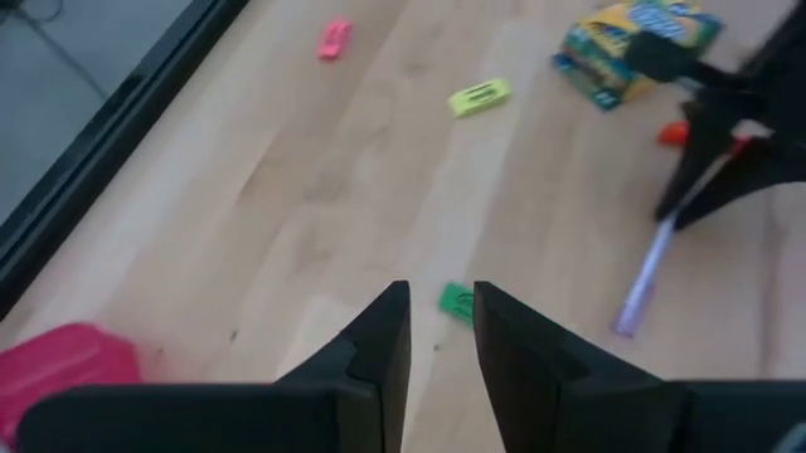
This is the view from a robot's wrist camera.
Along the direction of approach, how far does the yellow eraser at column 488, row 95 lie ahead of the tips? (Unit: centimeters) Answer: 26.3 centimeters
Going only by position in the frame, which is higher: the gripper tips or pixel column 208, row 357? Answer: the gripper tips
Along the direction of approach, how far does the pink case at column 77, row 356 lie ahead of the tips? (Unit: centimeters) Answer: 12.2 centimeters
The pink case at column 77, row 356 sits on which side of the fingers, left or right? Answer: left
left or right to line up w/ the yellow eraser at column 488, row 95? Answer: right
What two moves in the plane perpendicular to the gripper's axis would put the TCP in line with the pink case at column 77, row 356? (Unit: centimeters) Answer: 22.5 centimeters to the left and 11.2 centimeters down
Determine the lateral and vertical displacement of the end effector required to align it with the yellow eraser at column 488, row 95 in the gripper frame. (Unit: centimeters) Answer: 5.8 centimeters to the right and 4.6 centimeters up
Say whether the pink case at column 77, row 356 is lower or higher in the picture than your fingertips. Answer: lower
